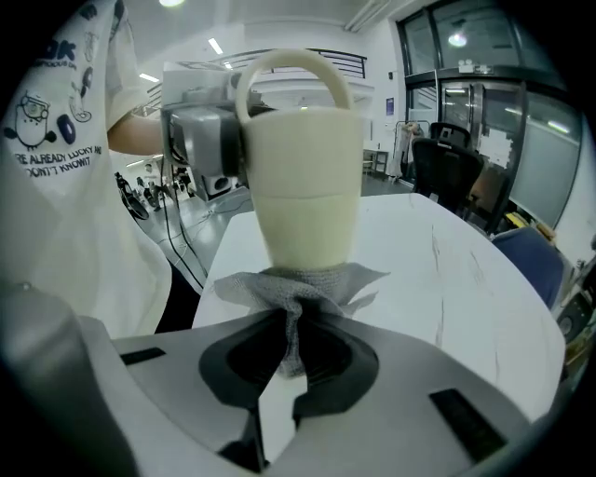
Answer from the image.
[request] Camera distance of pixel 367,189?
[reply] ~2.7 metres
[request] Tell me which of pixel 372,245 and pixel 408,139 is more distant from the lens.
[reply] pixel 408,139
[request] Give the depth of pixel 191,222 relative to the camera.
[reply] ~2.2 metres
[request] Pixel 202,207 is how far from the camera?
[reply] ~2.7 metres
